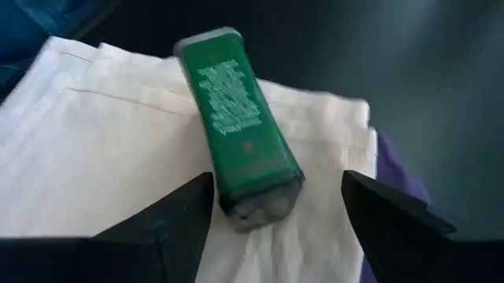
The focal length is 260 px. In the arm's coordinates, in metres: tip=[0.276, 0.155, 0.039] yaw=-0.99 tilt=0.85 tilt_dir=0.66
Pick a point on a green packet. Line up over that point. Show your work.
Green packet: at (260, 177)
Going straight down, the gripper lands at: (277, 185)
Offset right in the picture ≈ -0.007 m
Offset up in the picture ≈ -0.003 m
Picture right, in the arm's axes = (cos(yaw), sin(yaw)) = (cos(-0.99), sin(-0.99)) = (0.549, -0.836)
Picture up, in the arm's axes = (-sin(yaw), cos(yaw)) = (0.836, 0.549)
Move = offset right × picture right + offset up × picture up = -0.007 × (0.549, -0.836) + (-0.003) × (0.836, 0.549) = (-0.006, 0.004) m
Goal = tip + move = (0.276, 0.155) + (-0.006, 0.004) = (0.270, 0.159) m
Distance to move = √((-0.006)² + 0.004²) = 0.007 m
Already lined up (within 0.02 m)? 0.007 < 0.02, so yes
